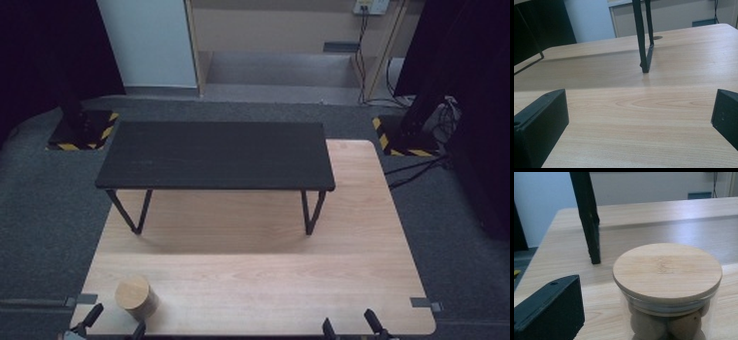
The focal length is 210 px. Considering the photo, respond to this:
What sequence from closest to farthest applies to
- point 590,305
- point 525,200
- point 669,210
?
point 590,305 < point 669,210 < point 525,200

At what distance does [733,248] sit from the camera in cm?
30.7

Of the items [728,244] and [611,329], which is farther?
[728,244]

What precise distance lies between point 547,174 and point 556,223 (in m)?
1.284

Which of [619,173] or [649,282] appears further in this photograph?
[619,173]

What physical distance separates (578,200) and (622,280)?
0.573 feet

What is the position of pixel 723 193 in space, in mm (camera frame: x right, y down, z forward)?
(874, -565, 1818)

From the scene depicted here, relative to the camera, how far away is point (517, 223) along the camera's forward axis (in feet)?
4.601

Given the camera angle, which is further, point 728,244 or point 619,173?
point 619,173

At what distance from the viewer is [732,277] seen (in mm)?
234

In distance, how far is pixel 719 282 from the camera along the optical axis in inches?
4.11

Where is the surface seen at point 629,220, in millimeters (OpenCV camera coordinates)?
(11, -79, 479)

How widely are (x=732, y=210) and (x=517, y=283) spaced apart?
4.651 ft

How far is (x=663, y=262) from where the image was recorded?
0.125 meters

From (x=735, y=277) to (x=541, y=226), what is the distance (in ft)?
5.676

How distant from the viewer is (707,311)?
11.0 cm

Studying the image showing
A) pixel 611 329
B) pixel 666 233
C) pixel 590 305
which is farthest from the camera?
pixel 666 233

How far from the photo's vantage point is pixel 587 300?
0.226m

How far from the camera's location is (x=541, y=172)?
1.603 m

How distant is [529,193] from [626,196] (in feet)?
2.241

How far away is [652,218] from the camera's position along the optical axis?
0.481m

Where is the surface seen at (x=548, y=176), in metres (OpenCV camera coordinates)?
(-0.531, -0.555, 1.617)

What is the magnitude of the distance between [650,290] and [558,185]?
1705mm
